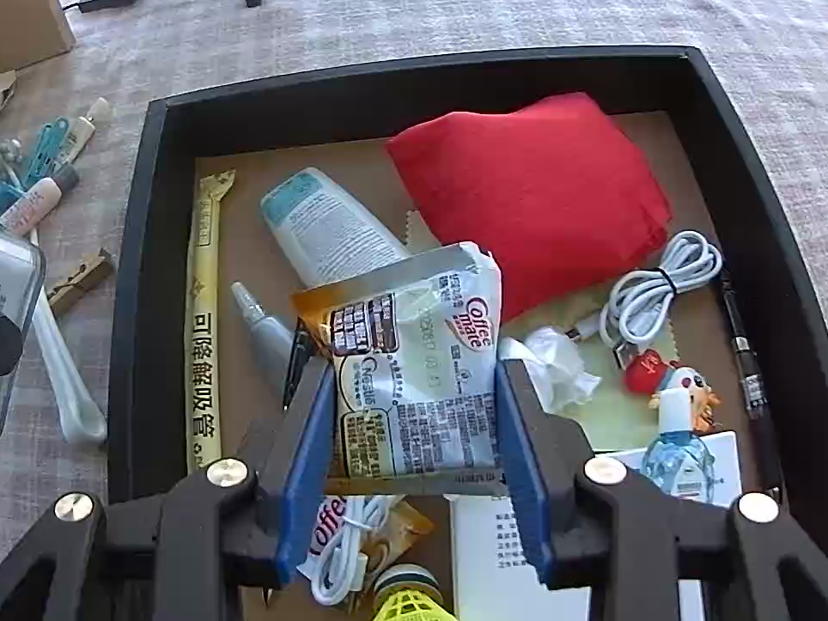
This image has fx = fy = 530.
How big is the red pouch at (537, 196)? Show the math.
True size ≈ 8.9 cm
Endpoints: (501, 113), (579, 291)
Size in the image = √((579 − 501)² + (291 − 113)²) = 194 px
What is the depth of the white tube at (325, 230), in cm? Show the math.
True size ≈ 4.3 cm
Endpoints: (286, 257), (363, 206)
Size in the image = √((363 − 286)² + (257 − 206)²) = 92 px
Distance from the camera = focal length × true size / size in the image = 530 × 4.3 / 92 = 24.8 cm
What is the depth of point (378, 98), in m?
0.272
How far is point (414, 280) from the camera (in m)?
0.122
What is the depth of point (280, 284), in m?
0.253
